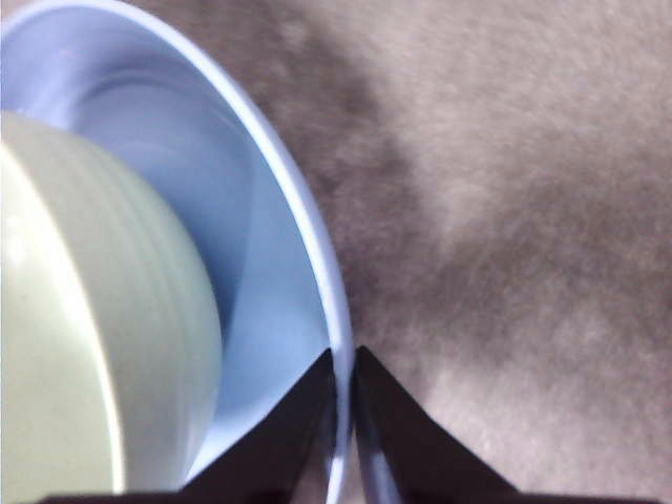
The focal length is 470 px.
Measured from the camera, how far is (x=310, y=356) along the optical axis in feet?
0.467

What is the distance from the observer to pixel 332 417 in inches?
4.07

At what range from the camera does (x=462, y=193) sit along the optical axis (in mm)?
116

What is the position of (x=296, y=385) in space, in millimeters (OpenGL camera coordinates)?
(-10, -28, -99)

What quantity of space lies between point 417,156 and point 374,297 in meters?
0.041

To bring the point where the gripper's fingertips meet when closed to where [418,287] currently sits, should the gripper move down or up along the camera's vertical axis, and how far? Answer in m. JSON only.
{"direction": "up", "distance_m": 0.020}

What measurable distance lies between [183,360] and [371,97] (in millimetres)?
81

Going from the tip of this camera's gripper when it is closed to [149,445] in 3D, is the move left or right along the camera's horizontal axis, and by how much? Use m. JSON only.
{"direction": "left", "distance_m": 0.044}

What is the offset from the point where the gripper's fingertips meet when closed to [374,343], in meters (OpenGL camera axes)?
(0.008, 0.003, -0.013)

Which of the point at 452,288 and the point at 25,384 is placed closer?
the point at 452,288

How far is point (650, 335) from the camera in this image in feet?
0.330

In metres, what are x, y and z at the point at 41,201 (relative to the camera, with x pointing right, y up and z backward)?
(-0.062, 0.010, -0.097)

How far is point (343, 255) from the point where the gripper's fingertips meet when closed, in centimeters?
3.1

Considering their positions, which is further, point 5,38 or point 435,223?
point 5,38

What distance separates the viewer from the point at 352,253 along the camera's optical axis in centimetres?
13.4

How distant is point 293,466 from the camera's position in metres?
0.072

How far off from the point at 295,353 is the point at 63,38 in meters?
0.122

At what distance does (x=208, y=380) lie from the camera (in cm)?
12.6

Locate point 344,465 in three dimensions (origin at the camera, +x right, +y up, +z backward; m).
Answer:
(0.000, -0.051, -0.113)

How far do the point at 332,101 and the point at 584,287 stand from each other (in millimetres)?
78

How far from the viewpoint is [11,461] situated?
5.87 inches

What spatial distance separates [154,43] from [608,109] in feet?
0.388

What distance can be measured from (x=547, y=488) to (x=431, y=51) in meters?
0.111

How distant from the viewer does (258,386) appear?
0.503 ft

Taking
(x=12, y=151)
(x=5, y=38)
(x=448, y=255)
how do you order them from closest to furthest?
(x=12, y=151)
(x=448, y=255)
(x=5, y=38)

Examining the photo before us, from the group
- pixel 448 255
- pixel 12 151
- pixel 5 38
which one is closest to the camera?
pixel 12 151

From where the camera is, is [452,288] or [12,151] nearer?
[12,151]
